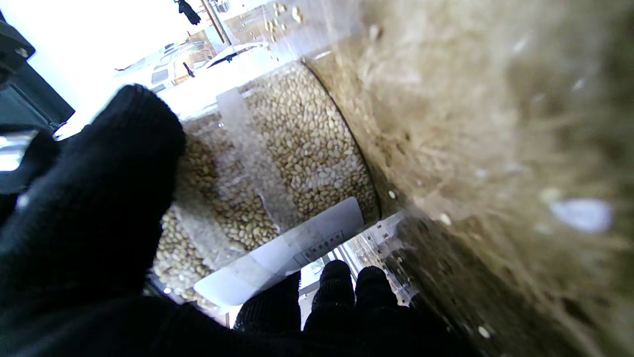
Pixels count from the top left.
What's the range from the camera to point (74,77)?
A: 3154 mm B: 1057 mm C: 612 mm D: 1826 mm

A

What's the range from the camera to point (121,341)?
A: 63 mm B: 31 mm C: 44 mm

C

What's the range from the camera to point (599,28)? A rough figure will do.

21 mm

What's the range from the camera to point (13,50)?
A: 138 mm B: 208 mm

A

